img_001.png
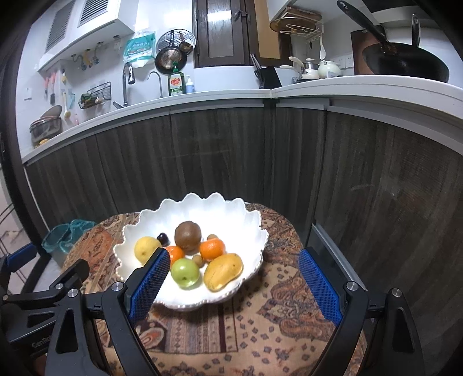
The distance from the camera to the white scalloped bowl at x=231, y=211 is 0.390 meters.
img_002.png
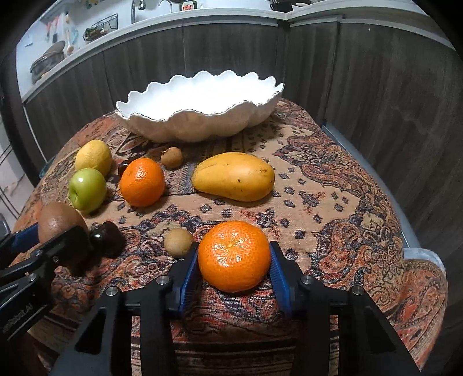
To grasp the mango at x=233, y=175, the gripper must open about 0.043 meters.
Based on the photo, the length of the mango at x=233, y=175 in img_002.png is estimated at 0.073 meters.
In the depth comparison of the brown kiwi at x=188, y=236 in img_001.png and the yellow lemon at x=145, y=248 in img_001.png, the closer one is the yellow lemon.
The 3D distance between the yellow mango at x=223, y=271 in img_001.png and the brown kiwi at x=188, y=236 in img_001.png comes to 0.103 meters.
